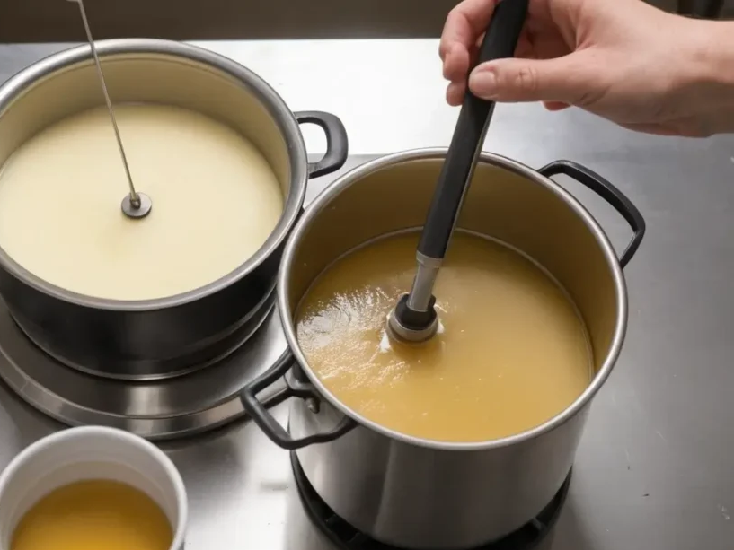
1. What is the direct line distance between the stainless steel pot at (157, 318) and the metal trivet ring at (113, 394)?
98 mm
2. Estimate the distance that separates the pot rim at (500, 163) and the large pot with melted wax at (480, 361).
126 mm
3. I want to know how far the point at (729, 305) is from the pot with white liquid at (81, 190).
466 mm
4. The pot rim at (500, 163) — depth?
933 mm
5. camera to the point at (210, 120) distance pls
1091 mm
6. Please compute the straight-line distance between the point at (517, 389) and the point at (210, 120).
325 mm
